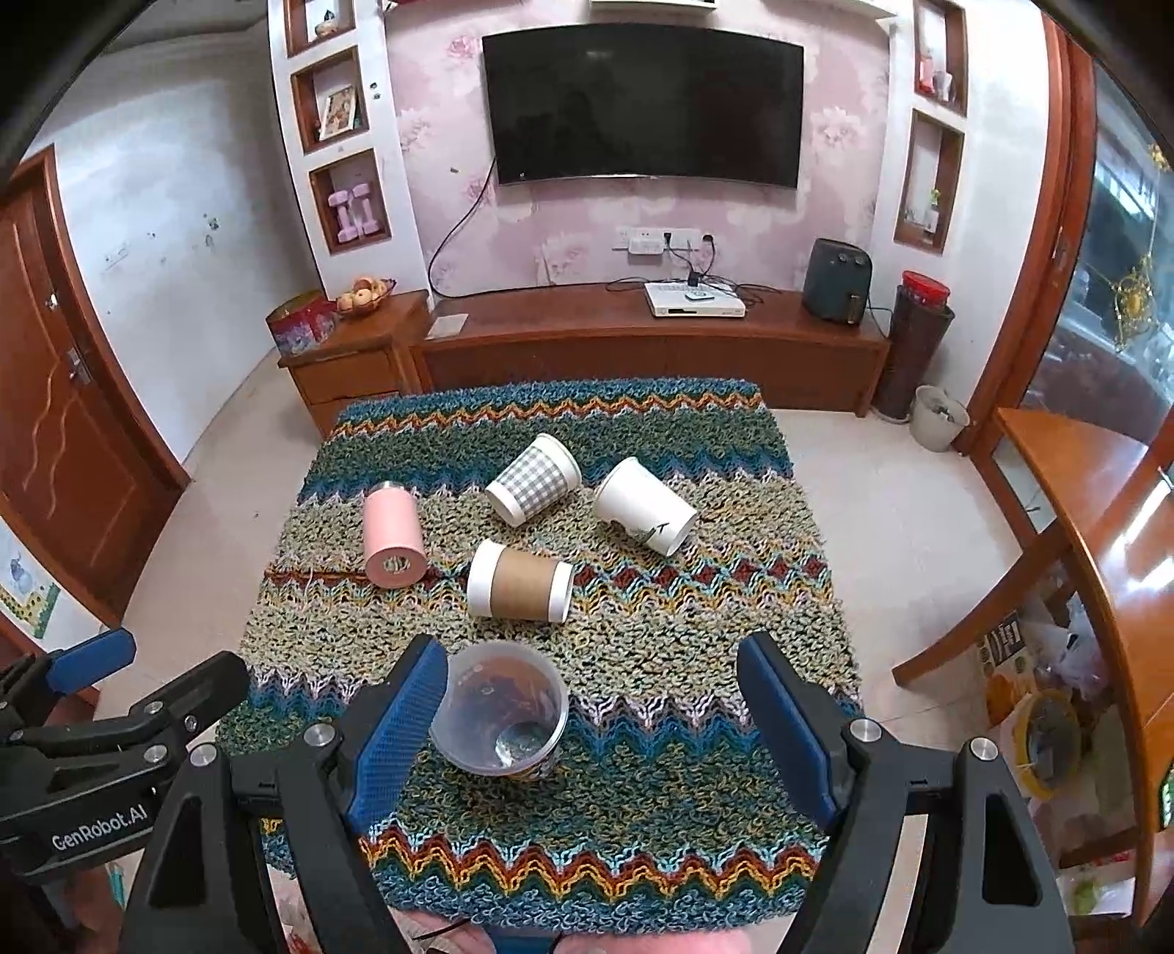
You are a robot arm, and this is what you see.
1. For the pink cup seen at [395, 540] to end up at the white cup seen at [644, 507], does it shift right or left?
right
2. Does the grey checked cup seen at [534, 479] span more than 3 centimetres in width? Answer yes or no.
yes
3. I need to know whether the white cup seen at [644, 507] is narrow enough for fingers that open to 9 centimetres. Is it? Answer yes or no.
yes
4. Would the gripper, opening to 3 centimetres, be too small for the brown-sleeved cup seen at [519, 582]? Answer yes or no.
yes
5. where is the white cup seen at [644, 507] relative to the brown-sleeved cup seen at [519, 582] in camera left/right, up/down, forward/back terms?
right 10.9 centimetres, up 6.4 centimetres and forward 4.7 centimetres
6. Camera directions only: what left/right, up/down and forward/back move takes the grey checked cup seen at [534, 479] to the white cup seen at [644, 507]?
right 10.7 centimetres, down 2.9 centimetres and back 3.3 centimetres
